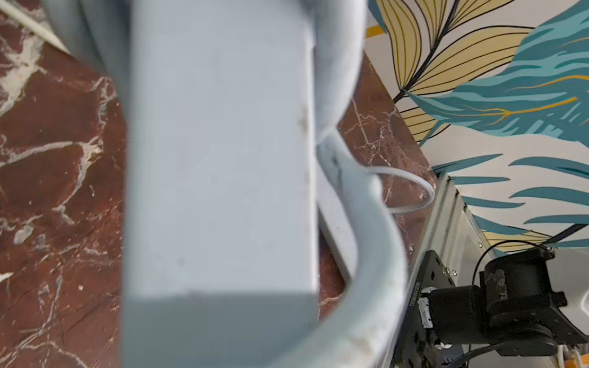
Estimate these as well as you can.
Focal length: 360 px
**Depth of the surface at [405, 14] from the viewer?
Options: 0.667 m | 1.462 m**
0.667 m

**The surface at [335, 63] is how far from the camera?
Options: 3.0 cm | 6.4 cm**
6.4 cm

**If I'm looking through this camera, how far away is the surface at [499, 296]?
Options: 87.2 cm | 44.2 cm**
44.2 cm

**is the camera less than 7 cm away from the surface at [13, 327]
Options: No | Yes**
No

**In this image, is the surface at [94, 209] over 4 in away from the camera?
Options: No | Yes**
Yes

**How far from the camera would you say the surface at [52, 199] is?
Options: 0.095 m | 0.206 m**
0.206 m

